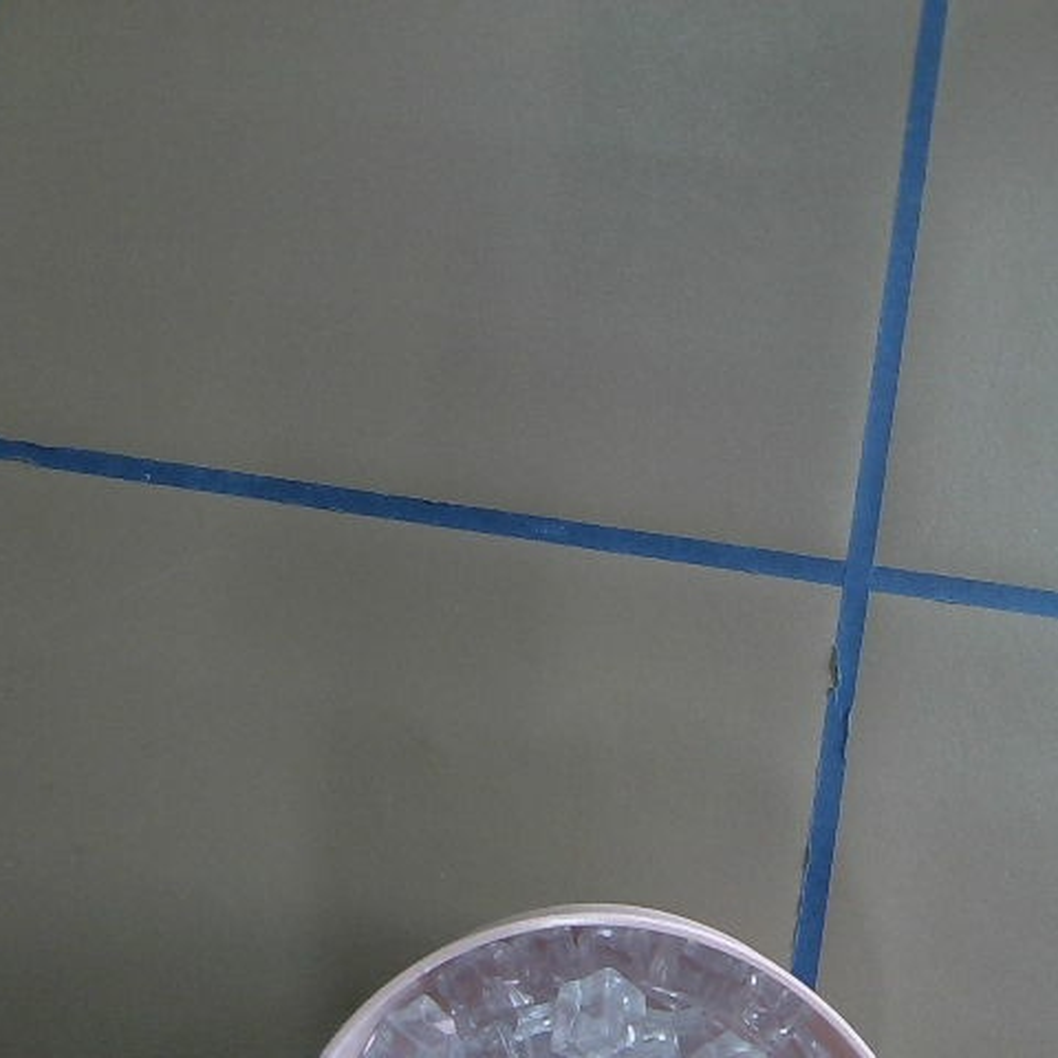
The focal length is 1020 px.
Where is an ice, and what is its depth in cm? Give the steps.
Location: (598, 1019)
Opposite edges: (554, 1012), (644, 1012)
Span in pixels = 644 - 554 = 90 px
Real span ≈ 2.9 cm
Depth = focal length * real span / span in pixels = 1020 * 2.9 / 90 = 32.9 cm
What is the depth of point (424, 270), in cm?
42.0
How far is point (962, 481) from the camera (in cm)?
40.0
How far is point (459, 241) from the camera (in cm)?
42.0
